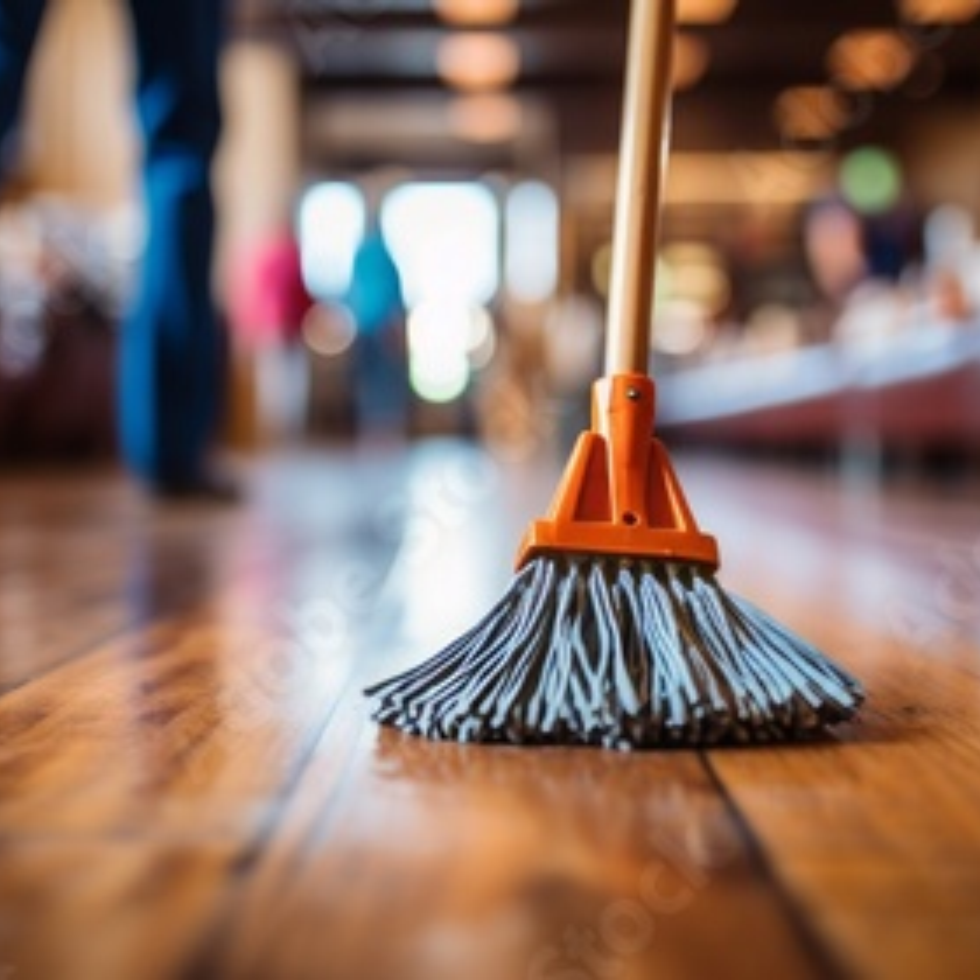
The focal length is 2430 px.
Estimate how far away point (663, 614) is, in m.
1.60
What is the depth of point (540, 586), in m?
1.62
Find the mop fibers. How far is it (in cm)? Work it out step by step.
Position in the image: (621, 666)
Opposite edges: (369, 691), (852, 677)
Size in the image = √((852 - 369)² + (691 - 677)²) = 483 px
Physical size ≈ 31.6 cm
Distance = focal length · physical size / size in the image = 2430 · 31.6 / 483 = 159.0 cm
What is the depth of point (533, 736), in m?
1.57
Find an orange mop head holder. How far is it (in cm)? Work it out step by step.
Position in the image: (621, 488)
Opposite edges: (617, 376), (624, 554)
Size in the image = √((624 - 617)² + (554 - 376)²) = 178 px
Physical size ≈ 11.9 cm
Distance = focal length · physical size / size in the image = 2430 · 11.9 / 178 = 162.5 cm
